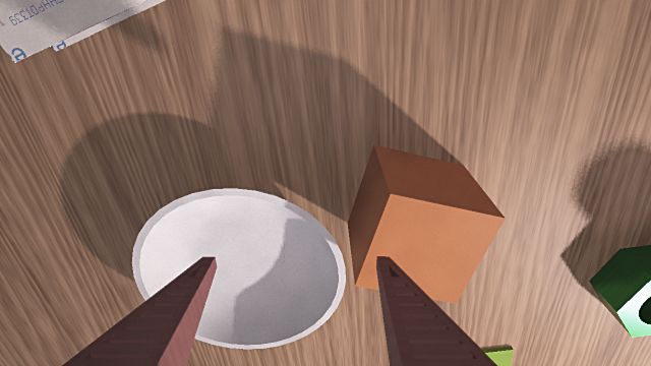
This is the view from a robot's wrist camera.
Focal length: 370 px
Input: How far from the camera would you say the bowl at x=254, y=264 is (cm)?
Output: 17.4 centimetres
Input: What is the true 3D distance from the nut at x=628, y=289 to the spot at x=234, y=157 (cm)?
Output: 18.6 centimetres
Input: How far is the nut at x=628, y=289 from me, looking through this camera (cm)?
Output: 16.9 centimetres
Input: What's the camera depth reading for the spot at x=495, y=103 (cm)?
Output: 14.3 centimetres
